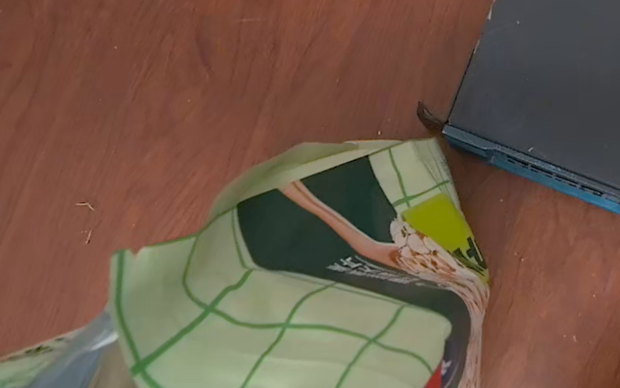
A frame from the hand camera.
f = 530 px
[request] Which of the spot at (x=336, y=29) and the spot at (x=16, y=35) is at the front, depth-wise?
[reply] spot at (x=336, y=29)
[request] What distance is the spot at (x=611, y=115) from the camera at? Answer in cm. Leave out the unit.
[reply] 24
[request] I need to know which of the spot at (x=15, y=371) and the spot at (x=190, y=60) is farther from the camera.
[reply] spot at (x=190, y=60)
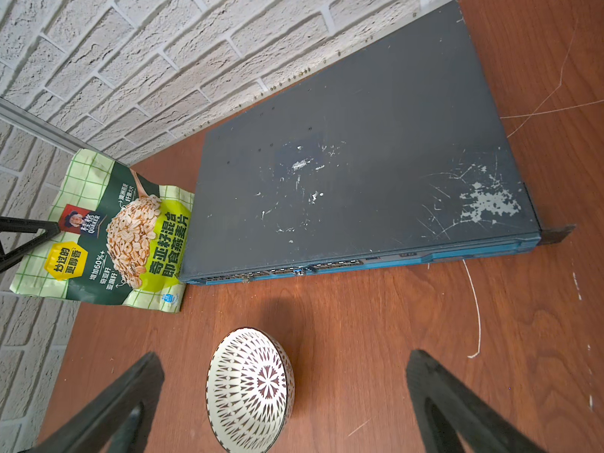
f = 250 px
[request] Which of the spot at (x=272, y=157) and the spot at (x=161, y=75) is at the front, depth-wise?
[reply] spot at (x=272, y=157)
[request] What distance is the spot at (x=393, y=346) from the camera at? Answer in cm. Leave out the unit.
[reply] 27
[request] I need to know which of the spot at (x=70, y=329) and the spot at (x=228, y=64) is farther from the camera.
[reply] spot at (x=70, y=329)
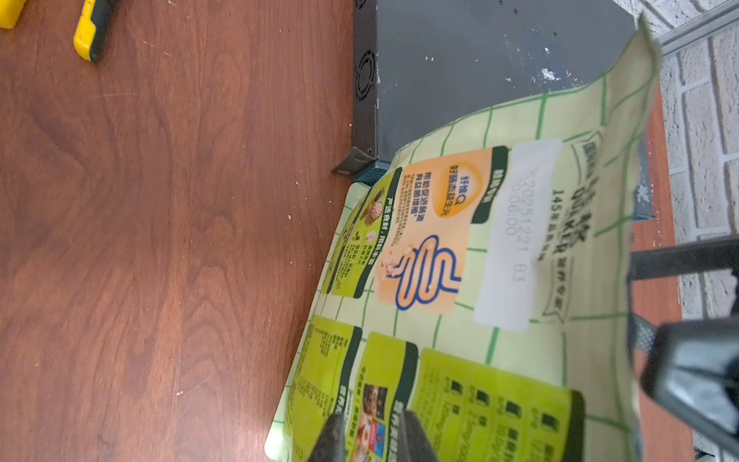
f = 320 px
[request] Which of the spot at (x=151, y=399) and the spot at (x=452, y=370) is at the front, depth-wise?
[reply] spot at (x=452, y=370)
[request] What distance is the spot at (x=23, y=336) from the camera at? Answer in cm. Leave out the unit.
[reply] 18
[request] I need to know which of the spot at (x=469, y=272) and the spot at (x=17, y=127) is farther from the camera.
[reply] spot at (x=17, y=127)
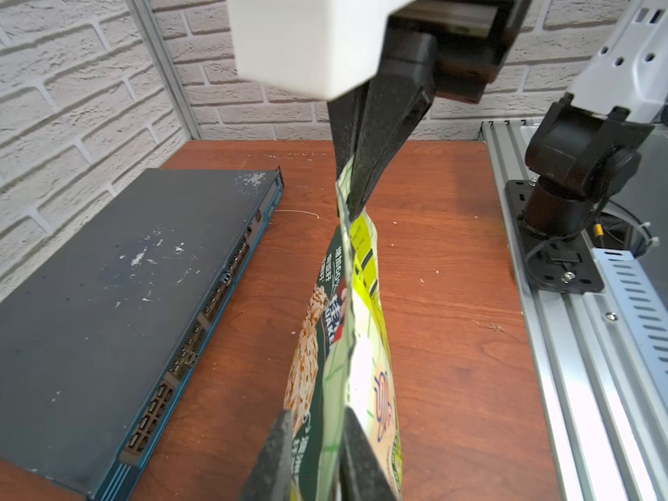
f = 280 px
[request] Which of the spot at (x=239, y=355) and the spot at (x=463, y=462) is at the front, depth-wise?
[reply] spot at (x=463, y=462)
[request] What distance is the spot at (x=96, y=63) from the camera at? Answer in cm. Leave out the unit.
[reply] 52
[request] I need to know which of the spot at (x=125, y=413) and the spot at (x=497, y=189) is farther from the camera.
[reply] spot at (x=497, y=189)
